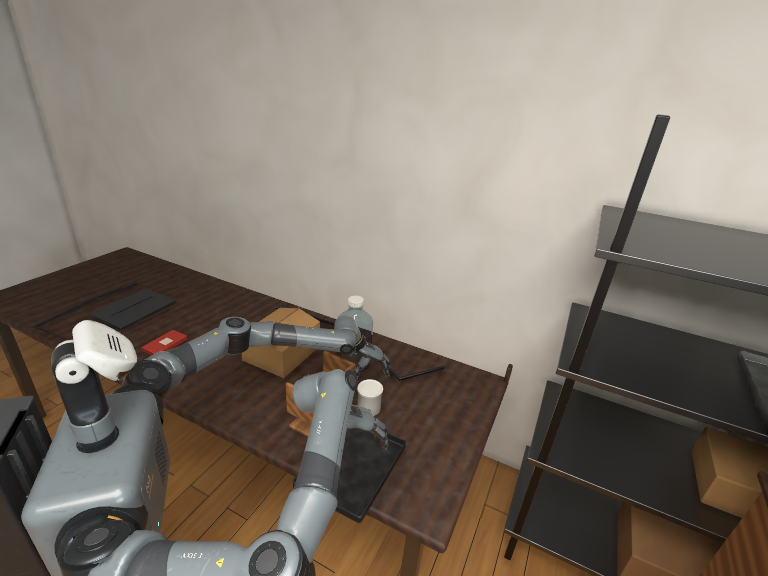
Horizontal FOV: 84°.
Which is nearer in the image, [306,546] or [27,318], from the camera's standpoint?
[306,546]

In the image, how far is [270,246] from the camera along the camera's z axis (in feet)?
8.22

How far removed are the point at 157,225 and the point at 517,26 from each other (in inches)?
98.39

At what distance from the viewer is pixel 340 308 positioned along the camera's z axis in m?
2.45

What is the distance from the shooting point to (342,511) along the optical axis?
122.0 centimetres

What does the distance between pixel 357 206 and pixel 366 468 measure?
4.087 ft

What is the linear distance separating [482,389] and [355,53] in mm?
1516

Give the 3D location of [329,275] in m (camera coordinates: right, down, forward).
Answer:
(-0.305, -0.070, 2.391)

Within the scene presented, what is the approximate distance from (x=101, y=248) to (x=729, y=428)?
12.807 ft

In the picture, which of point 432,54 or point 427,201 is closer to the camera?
point 432,54

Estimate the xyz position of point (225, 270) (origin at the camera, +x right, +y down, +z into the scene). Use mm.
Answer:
(-1030, -114, 2775)

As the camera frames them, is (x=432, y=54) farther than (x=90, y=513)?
Yes

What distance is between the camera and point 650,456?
1.67 m

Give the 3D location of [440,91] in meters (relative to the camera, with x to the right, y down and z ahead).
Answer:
(0.229, -0.797, 1.733)

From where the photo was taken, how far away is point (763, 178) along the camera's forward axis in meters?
1.39

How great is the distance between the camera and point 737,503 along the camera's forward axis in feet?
4.71

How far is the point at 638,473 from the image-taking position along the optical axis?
158.9 cm

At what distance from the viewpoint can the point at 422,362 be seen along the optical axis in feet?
6.17

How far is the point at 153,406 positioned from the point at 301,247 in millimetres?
1560

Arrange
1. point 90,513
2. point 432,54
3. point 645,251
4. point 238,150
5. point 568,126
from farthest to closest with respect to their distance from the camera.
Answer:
point 238,150, point 432,54, point 568,126, point 645,251, point 90,513

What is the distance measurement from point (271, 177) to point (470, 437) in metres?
1.65

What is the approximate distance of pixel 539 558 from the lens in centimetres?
191.7

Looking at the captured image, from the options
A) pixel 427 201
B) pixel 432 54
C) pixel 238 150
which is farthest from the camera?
pixel 238 150
